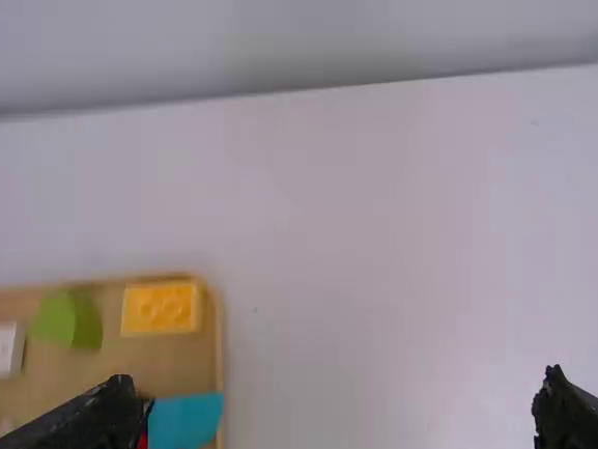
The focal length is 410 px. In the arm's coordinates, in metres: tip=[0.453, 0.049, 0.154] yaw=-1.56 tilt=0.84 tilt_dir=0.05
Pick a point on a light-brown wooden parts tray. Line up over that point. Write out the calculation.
Light-brown wooden parts tray: at (217, 358)
Going straight down, the gripper lands at: (347, 408)
Gap right in the picture ~ -0.087 m
Gap up in the picture ~ 0.032 m
Picture right, in the arm's axes = (cos(yaw), sin(yaw)) = (cos(-1.56), sin(-1.56)) = (0.011, -1.000)
Picture up, in the arm's axes = (-sin(yaw), cos(yaw)) = (1.000, 0.011)
Move = gap right * picture right + gap up * picture up = -0.087 * (0.011, -1.000) + 0.032 * (1.000, 0.011) = (0.031, 0.087) m
New position = tip + move = (0.453, 0.049) + (0.031, 0.087) = (0.484, 0.136) m
Distance to move = sqrt(0.031**2 + 0.087**2) = 0.092 m
Already lined up (within 0.02 m)? 0.092 >= 0.02, so no
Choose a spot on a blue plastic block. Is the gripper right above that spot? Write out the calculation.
Blue plastic block: at (184, 423)
Going straight down, the gripper lands at: (347, 408)
Gap right in the picture ~ -0.093 m
Gap up in the picture ~ -0.008 m
Picture right, in the arm's axes = (cos(yaw), sin(yaw)) = (cos(-1.56), sin(-1.56)) = (0.011, -1.000)
Picture up, in the arm's axes = (-sin(yaw), cos(yaw)) = (1.000, 0.011)
Move = gap right * picture right + gap up * picture up = -0.093 * (0.011, -1.000) + (-0.008) * (1.000, 0.011) = (-0.009, 0.093) m
New position = tip + move = (0.453, 0.049) + (-0.009, 0.093) = (0.444, 0.142) m
Distance to move = sqrt((-0.009)**2 + 0.093**2) = 0.093 m
Lined up (within 0.02 m)? 0.093 >= 0.02, so no
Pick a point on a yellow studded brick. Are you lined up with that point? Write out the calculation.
Yellow studded brick: at (161, 306)
Going straight down, the gripper lands at: (347, 408)
Gap right in the picture ~ -0.121 m
Gap up in the picture ~ 0.063 m
Picture right, in the arm's axes = (cos(yaw), sin(yaw)) = (cos(-1.56), sin(-1.56)) = (0.011, -1.000)
Picture up, in the arm's axes = (-sin(yaw), cos(yaw)) = (1.000, 0.011)
Move = gap right * picture right + gap up * picture up = -0.121 * (0.011, -1.000) + 0.063 * (1.000, 0.011) = (0.062, 0.122) m
New position = tip + move = (0.453, 0.049) + (0.062, 0.122) = (0.515, 0.171) m
Distance to move = sqrt(0.062**2 + 0.122**2) = 0.137 m
Lined up (within 0.02 m)? 0.137 >= 0.02, so no
